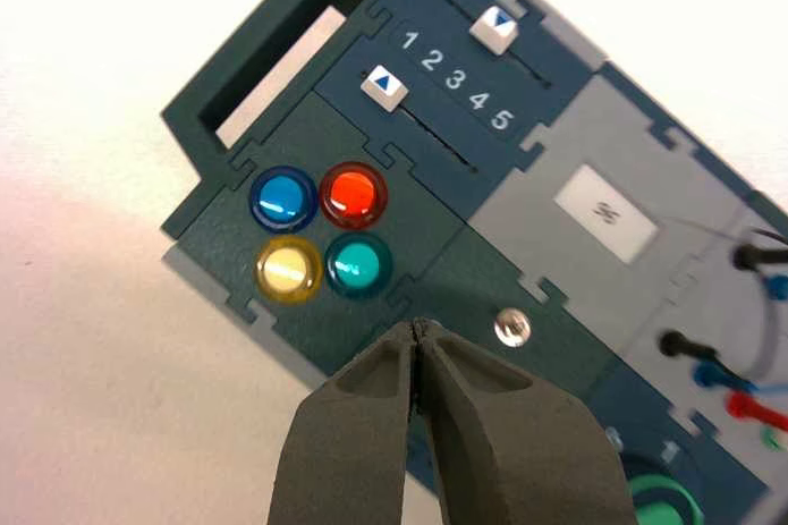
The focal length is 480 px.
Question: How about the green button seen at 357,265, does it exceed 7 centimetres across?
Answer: no

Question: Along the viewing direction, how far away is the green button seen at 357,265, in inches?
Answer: 8.8 inches

